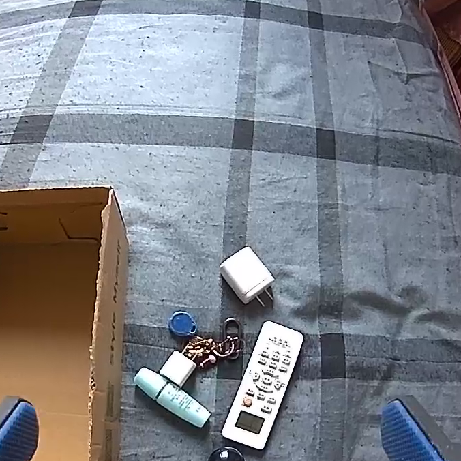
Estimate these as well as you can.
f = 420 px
> Scanning the image column by column from left to right, which do you reach first, the white charger or the mint tube?
the mint tube
> In standard pixel coordinates, does the white remote have a smaller x-coordinate than the mint tube?
no
